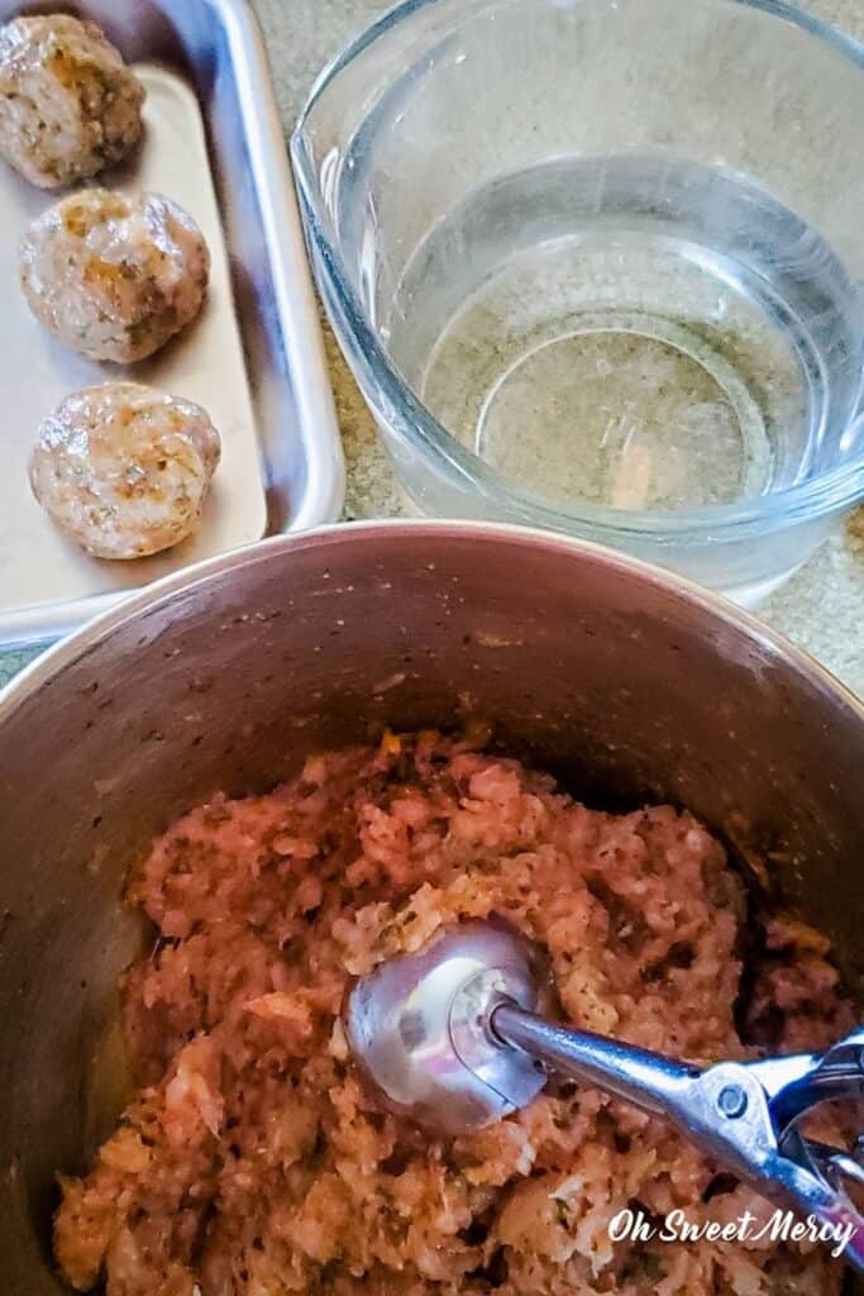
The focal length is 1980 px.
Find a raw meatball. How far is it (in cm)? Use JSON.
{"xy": [124, 468], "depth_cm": 42.6}
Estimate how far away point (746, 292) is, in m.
0.468
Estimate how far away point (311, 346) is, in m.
0.450
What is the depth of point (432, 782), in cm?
39.4
